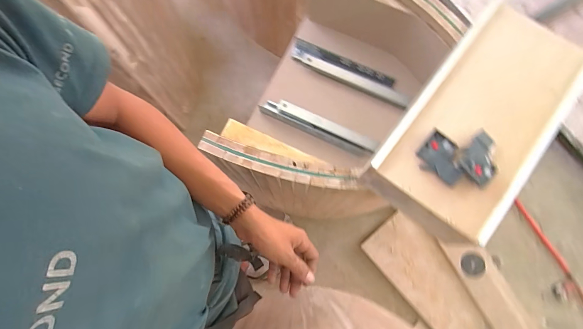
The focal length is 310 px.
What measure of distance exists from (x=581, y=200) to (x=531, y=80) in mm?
1510

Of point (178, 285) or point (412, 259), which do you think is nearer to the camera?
point (178, 285)

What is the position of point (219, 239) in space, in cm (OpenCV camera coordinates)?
(-11.4, 11.9, 49.1)

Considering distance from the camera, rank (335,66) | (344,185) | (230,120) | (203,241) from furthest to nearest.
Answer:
(335,66) → (230,120) → (344,185) → (203,241)

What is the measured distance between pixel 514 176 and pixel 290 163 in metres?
0.38

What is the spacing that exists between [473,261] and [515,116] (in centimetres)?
115.6

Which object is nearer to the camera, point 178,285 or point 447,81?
point 178,285

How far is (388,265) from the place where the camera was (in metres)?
1.47

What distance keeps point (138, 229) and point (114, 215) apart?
37 mm

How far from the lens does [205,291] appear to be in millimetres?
415

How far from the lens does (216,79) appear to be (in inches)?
75.82

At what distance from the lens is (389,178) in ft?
1.62

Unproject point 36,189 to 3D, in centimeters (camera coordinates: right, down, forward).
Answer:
(-14.3, 1.4, 17.2)

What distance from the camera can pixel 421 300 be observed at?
4.643 ft

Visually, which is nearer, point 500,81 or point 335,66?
point 500,81

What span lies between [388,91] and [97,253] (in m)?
0.79

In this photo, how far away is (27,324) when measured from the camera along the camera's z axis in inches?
6.67

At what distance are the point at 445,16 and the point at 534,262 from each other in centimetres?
132.9

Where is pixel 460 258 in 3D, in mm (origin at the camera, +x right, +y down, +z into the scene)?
(771, 431, 1437)

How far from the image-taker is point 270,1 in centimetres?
149.1

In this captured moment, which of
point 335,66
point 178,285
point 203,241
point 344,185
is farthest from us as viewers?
point 335,66

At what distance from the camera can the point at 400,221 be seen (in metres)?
1.49

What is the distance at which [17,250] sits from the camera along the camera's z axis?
0.531ft
